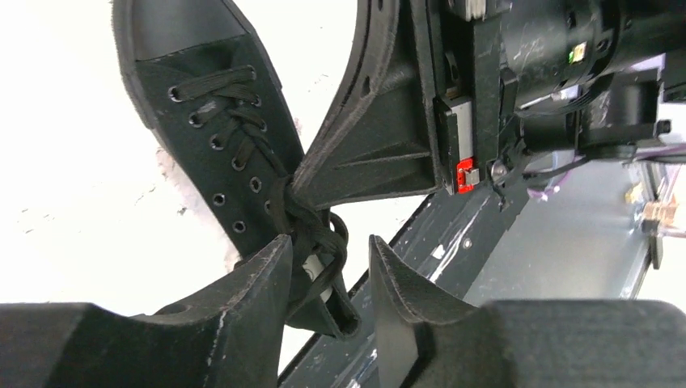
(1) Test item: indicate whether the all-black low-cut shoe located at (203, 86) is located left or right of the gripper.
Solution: Left
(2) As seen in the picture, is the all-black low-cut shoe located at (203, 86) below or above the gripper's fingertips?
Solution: Above
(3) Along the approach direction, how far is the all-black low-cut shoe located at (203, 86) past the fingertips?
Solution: 8.7 centimetres
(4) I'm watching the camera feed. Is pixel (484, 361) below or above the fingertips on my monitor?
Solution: Below
